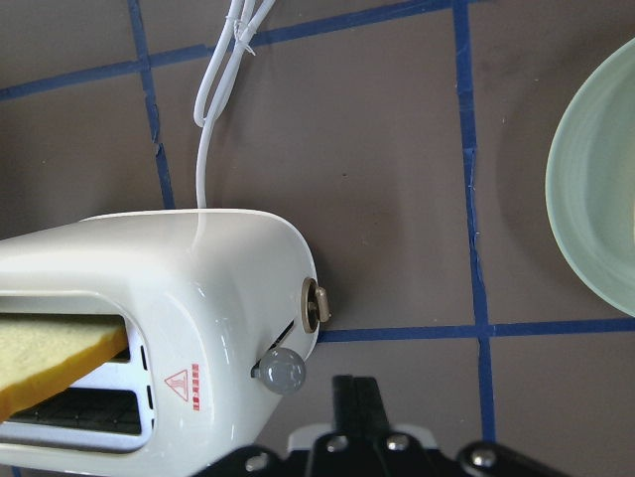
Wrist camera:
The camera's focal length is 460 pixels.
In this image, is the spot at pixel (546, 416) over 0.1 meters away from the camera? Yes
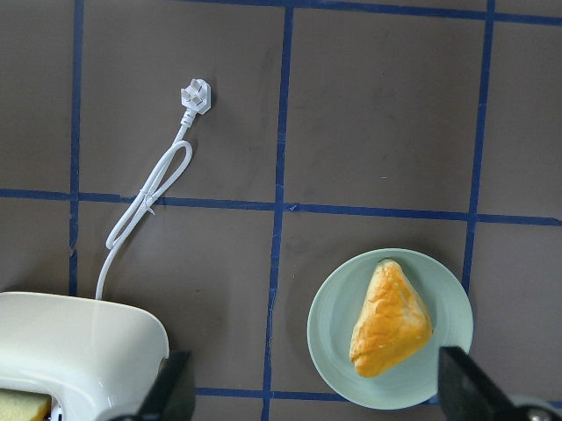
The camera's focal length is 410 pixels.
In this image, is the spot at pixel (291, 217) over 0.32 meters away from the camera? Yes
